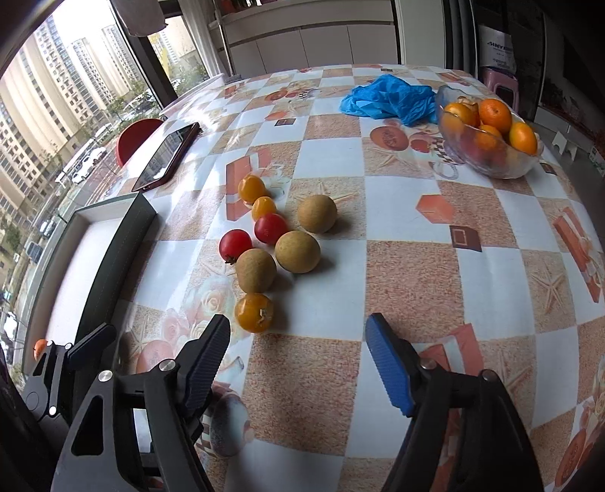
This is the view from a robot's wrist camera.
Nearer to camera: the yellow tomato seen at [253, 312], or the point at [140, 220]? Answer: That would be the yellow tomato seen at [253, 312].
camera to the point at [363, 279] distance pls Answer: The depth is 13.7 centimeters.
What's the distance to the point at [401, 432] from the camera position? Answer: Maybe 8.7 centimeters.
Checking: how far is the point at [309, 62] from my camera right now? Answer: It's about 108.4 centimeters away.
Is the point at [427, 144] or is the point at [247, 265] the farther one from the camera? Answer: The point at [427, 144] sits farther back.
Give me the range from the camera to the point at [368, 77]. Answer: 32.6 centimeters.
